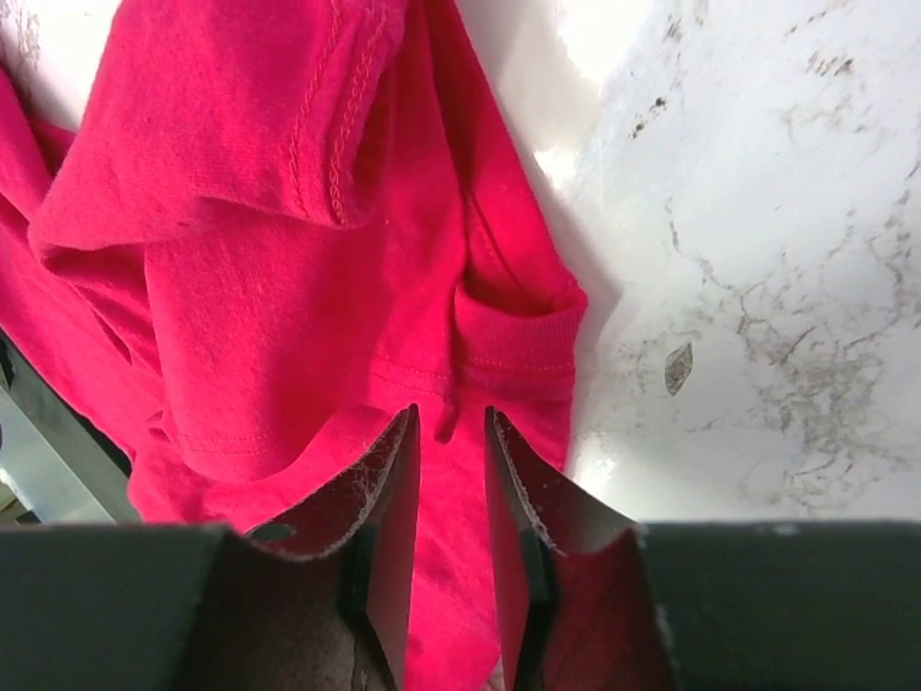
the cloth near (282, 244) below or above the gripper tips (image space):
above
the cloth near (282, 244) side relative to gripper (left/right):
left
